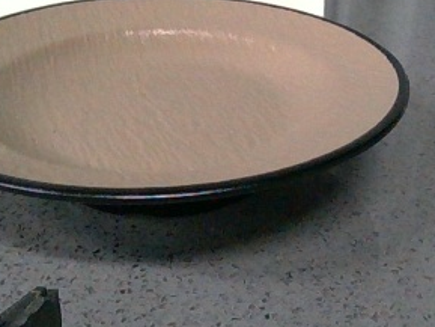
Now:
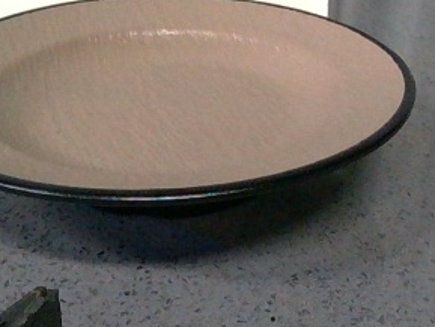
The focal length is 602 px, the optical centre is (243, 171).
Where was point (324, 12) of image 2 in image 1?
[320, 12]
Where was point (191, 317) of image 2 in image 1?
[186, 314]
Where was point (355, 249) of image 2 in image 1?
[350, 247]
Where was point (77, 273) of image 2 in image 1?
[73, 271]
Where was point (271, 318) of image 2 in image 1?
[265, 316]
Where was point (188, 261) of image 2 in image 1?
[184, 259]
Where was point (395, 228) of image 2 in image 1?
[389, 226]
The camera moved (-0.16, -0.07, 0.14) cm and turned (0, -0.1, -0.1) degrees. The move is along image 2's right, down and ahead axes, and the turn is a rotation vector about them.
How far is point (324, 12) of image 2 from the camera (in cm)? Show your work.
Match in image 1: (320, 12)
Lens distortion: small
Without the rotation = (320, 12) rotated by (0, 0.1, 0.1) degrees = (321, 12)
Shift in x = 321 - 324 = -3 px, too small to triangulate
Depth by eye ≈ 51.3 cm
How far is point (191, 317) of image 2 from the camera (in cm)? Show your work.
Match in image 1: (186, 314)
Lens distortion: small
Without the rotation = (186, 314) rotated by (0, 0.1, 0.1) degrees = (187, 314)
Shift in x = 187 - 191 = -4 px, too small to triangulate
Depth by eye ≈ 20.4 cm
